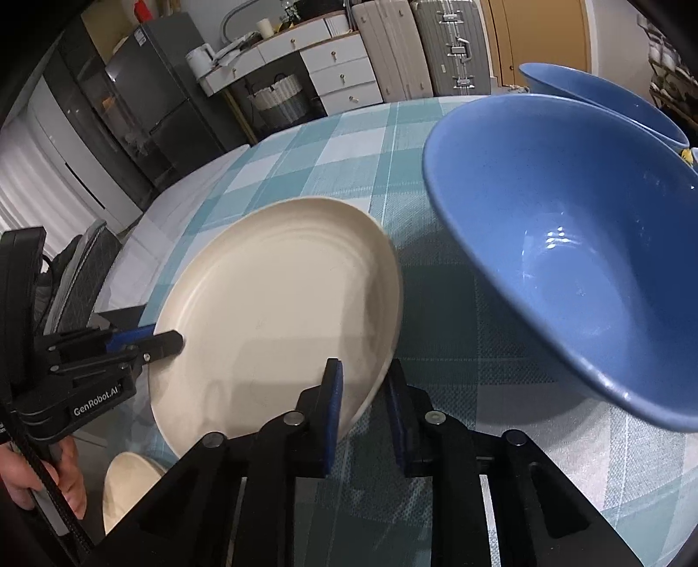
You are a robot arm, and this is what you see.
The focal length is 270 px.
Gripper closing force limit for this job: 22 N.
1. Depth reading at the blue bowl seen at (567, 244)?
124mm.
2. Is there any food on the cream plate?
No, it's empty.
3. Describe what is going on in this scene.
Two black grippers are at work over a table covered with a checked cloth, and a cream plate is tilted up between them. Blue bowls sit on the right side of the table. Behind it are a desk with drawers, suitcases and a dark fridge.
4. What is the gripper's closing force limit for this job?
The closing force limit is 22 N.
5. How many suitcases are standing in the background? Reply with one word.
Two
6. Say the depth of pixel (380, 72).
1050mm.
7. What's the spatial distance between the blue bowl seen at (567, 244) and pixel (405, 87)?
1531mm.
